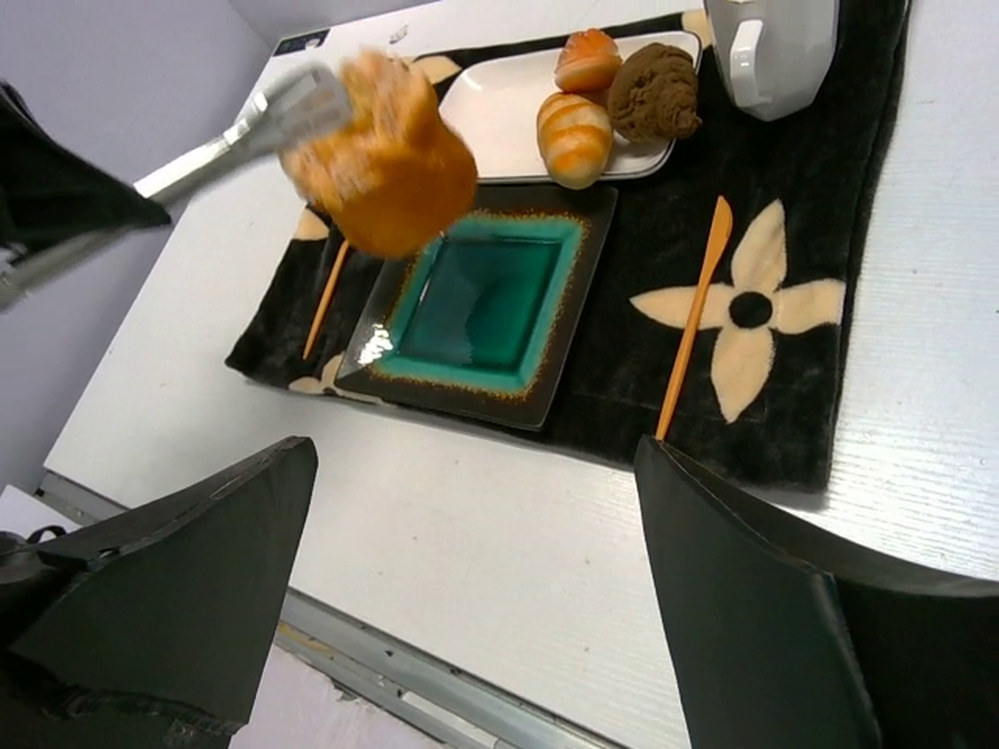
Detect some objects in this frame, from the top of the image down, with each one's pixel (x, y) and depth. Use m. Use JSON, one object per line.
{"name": "white mug", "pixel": [775, 56], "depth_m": 0.399}
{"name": "brown swirl bread", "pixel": [653, 95], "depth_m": 0.440}
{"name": "white rectangular plate", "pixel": [494, 106], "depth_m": 0.590}
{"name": "orange utensil", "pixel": [720, 231], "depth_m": 0.431}
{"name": "green square plate", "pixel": [483, 320], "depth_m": 0.502}
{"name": "black floral cloth", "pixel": [757, 404], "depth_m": 0.377}

